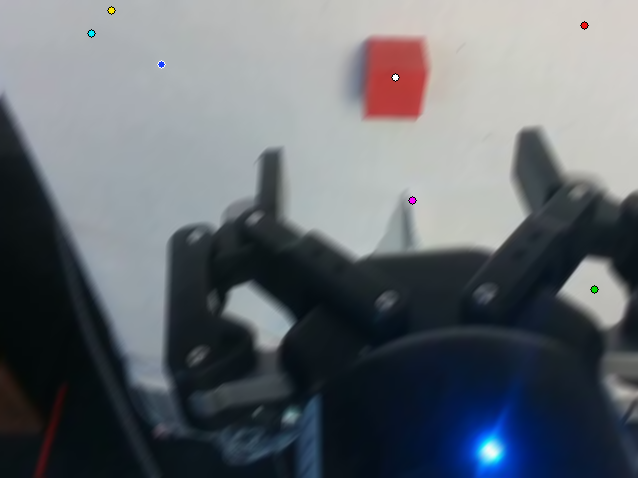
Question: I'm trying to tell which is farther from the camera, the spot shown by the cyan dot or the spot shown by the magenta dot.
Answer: The spot shown by the magenta dot

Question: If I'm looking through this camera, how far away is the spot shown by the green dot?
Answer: 814 millimetres

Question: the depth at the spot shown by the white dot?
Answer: 544 millimetres

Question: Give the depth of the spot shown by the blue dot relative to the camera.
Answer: 593 millimetres

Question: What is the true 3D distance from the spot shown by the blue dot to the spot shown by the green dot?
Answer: 570 millimetres

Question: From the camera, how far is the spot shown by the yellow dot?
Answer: 558 millimetres

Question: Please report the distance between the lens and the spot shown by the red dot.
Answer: 568 millimetres

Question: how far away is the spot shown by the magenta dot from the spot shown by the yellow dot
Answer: 345 millimetres

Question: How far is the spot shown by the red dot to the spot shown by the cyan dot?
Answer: 420 millimetres

